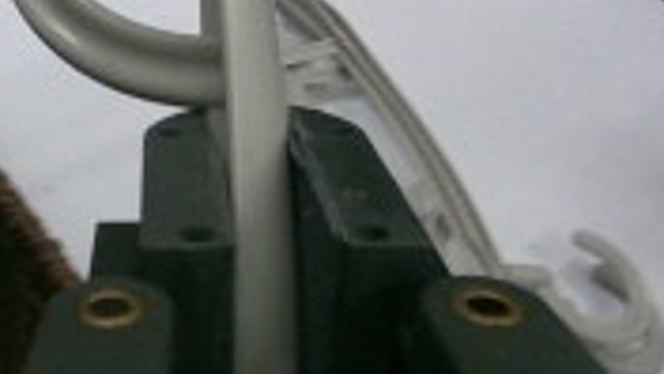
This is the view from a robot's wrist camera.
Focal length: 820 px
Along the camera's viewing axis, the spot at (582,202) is 0.511 meters out.
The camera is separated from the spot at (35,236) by 0.219 meters.
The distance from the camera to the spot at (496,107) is 0.540 meters.
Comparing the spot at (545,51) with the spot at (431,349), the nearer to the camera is the spot at (431,349).
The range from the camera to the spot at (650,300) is 0.468 meters.
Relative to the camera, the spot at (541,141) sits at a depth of 0.535 meters.
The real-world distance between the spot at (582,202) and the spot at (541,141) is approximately 0.047 meters.
